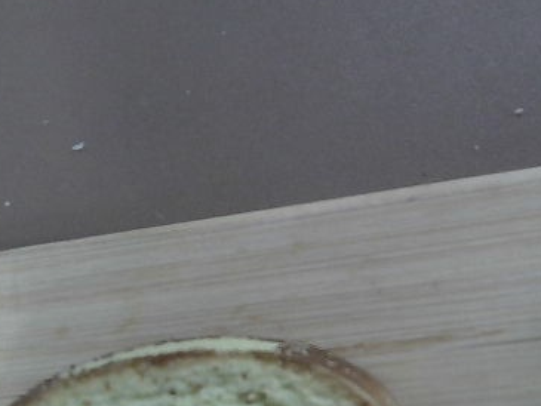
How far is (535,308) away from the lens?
0.165 metres

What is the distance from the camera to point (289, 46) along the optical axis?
211 mm

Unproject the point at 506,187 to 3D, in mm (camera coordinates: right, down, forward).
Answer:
(60, -4, 173)

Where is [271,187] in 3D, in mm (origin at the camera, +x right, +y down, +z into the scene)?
(0, -5, 203)

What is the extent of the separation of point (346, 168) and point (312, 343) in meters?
0.053

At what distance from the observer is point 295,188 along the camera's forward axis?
7.90 inches

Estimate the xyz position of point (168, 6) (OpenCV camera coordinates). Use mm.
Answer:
(-33, -63, 224)

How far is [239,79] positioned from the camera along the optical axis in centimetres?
21.2

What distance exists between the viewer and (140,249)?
19.3cm

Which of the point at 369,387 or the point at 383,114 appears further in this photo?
the point at 383,114

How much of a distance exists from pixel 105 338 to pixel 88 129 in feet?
0.228

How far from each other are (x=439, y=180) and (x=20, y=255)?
0.122 meters

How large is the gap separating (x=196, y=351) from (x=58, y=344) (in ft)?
0.189

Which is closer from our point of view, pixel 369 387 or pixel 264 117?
pixel 369 387

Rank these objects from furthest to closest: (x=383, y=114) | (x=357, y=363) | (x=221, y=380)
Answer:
1. (x=383, y=114)
2. (x=357, y=363)
3. (x=221, y=380)

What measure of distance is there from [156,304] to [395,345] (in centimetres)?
6.5

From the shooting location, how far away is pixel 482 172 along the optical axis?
0.189 meters

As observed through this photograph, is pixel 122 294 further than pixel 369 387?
Yes

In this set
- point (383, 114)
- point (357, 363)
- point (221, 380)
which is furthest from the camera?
point (383, 114)

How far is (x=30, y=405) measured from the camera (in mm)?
160

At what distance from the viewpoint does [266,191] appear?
203 millimetres

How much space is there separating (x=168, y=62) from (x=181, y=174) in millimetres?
37

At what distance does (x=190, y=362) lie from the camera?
153 millimetres
